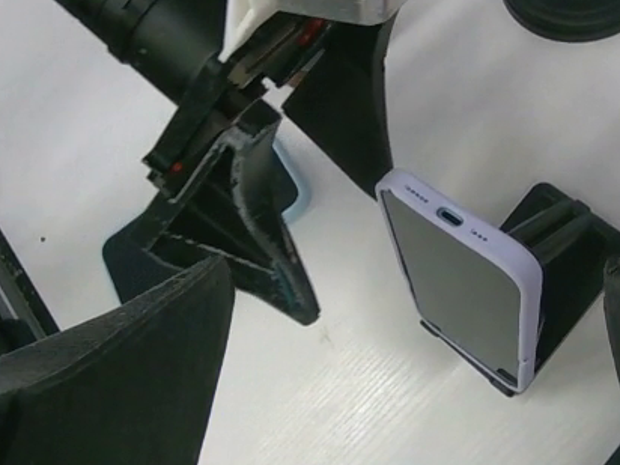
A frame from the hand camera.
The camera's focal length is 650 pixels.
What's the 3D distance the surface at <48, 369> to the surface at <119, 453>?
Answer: They're about 1.9 cm apart.
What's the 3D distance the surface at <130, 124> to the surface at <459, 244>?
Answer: They're about 37.0 cm apart.
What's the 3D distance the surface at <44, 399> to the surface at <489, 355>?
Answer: They're about 27.1 cm apart.
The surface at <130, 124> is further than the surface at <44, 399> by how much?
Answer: It's 45.4 cm farther away.
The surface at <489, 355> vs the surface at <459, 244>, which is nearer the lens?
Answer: The surface at <459, 244> is nearer.
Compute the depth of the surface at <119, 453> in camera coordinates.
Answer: That's 10.3 cm.
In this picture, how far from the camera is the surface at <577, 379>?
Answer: I'd estimate 34.7 cm.
